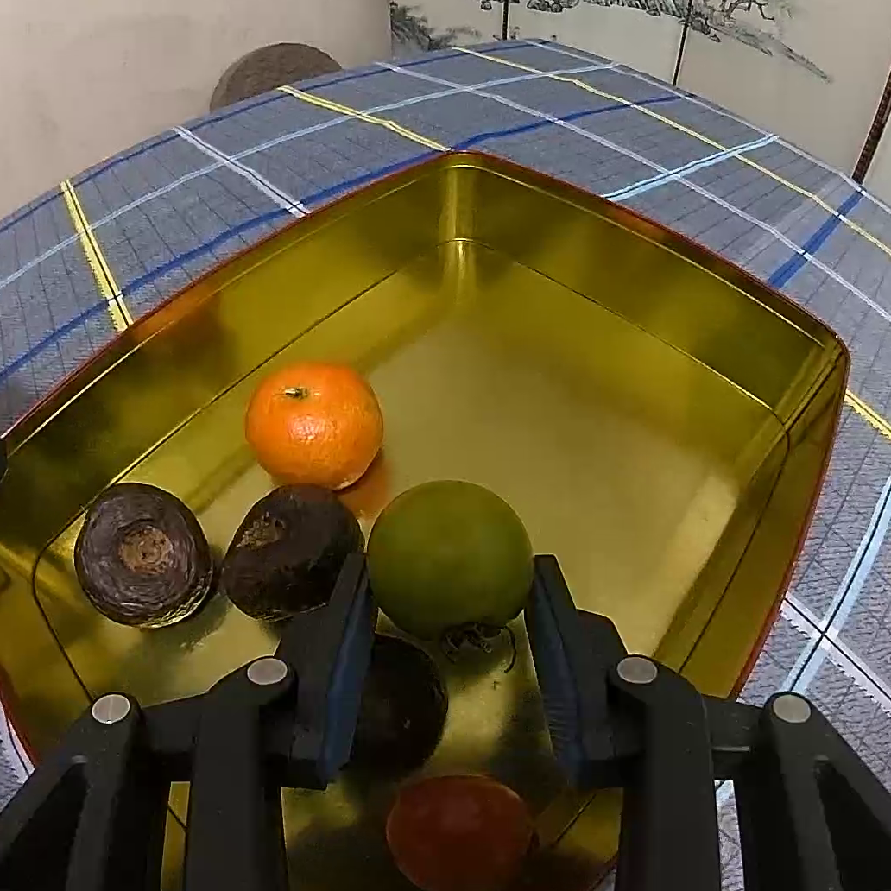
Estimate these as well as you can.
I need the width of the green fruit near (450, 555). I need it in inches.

1.3 in

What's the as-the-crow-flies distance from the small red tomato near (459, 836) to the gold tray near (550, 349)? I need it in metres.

0.165 m

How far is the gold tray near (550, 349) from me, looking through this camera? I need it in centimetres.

19.8 cm

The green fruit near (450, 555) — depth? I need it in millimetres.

98 mm

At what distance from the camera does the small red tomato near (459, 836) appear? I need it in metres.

0.084 m

